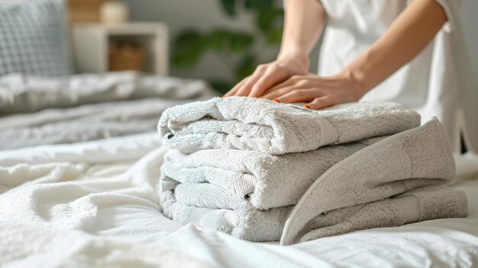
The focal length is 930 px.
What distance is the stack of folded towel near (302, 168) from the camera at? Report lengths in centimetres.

125.0 cm

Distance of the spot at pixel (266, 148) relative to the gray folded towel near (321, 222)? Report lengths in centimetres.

13.4 cm

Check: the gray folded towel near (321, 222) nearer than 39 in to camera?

No

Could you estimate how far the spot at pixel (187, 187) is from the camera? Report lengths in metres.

1.368 m

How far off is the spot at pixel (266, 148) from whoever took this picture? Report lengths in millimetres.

1243 mm

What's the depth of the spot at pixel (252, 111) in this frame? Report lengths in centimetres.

127.8 cm

